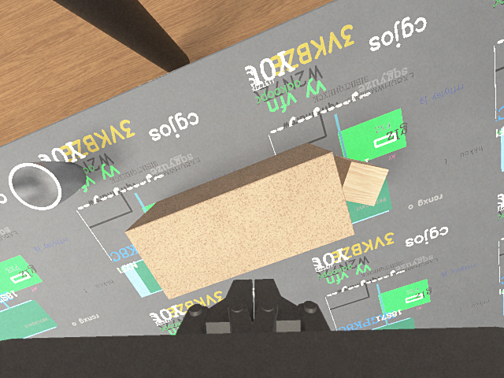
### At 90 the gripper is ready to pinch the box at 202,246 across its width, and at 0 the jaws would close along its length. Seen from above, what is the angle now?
19°

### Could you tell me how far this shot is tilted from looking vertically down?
18°

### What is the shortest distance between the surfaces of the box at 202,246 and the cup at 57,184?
3.4 in

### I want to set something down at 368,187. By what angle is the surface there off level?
0°

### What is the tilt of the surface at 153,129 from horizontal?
0°

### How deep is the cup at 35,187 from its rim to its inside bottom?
1.8 in

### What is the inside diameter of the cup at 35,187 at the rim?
1.9 in

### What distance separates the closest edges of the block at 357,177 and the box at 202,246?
0.2 in

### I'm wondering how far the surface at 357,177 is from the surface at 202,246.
7.5 in

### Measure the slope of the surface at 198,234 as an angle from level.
0°

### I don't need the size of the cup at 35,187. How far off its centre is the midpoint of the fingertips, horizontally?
9.1 in

